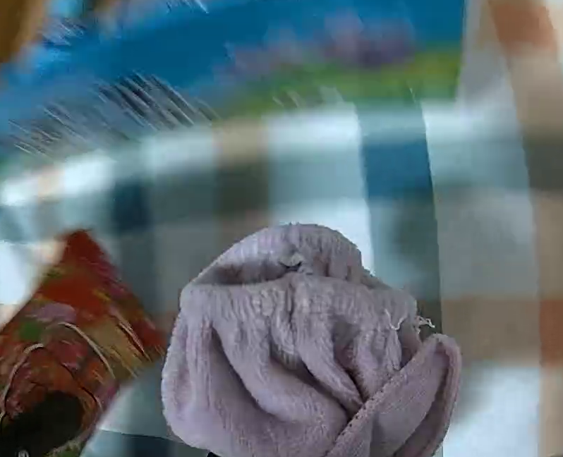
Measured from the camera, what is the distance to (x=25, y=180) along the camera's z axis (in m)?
0.252

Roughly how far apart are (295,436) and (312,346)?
0.017 meters

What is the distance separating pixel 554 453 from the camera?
138 mm

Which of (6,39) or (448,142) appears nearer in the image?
(448,142)

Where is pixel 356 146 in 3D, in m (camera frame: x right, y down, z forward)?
(0.031, -0.036, 0.183)

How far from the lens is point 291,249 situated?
0.093m

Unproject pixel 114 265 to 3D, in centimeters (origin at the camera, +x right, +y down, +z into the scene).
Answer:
(-8.9, 1.7, 22.0)

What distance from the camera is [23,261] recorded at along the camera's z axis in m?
0.245

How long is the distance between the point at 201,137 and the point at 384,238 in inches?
3.95

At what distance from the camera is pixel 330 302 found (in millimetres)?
80

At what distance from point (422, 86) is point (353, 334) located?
0.422 feet

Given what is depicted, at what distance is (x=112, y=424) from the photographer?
0.209m

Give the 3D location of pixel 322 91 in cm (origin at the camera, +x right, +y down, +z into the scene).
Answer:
(1.6, -5.9, 17.8)

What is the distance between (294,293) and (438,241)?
10.5 cm

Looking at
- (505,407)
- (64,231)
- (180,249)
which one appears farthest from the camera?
(64,231)

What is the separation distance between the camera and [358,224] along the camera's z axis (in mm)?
179

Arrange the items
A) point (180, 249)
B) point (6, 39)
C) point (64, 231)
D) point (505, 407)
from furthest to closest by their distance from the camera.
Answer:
point (6, 39) → point (64, 231) → point (180, 249) → point (505, 407)

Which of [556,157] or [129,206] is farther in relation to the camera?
[129,206]

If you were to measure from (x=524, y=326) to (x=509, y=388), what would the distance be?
26mm

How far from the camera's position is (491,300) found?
0.157m

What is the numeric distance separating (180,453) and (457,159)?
18.9cm

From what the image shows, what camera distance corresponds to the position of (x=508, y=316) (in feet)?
0.503

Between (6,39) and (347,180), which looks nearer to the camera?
(347,180)
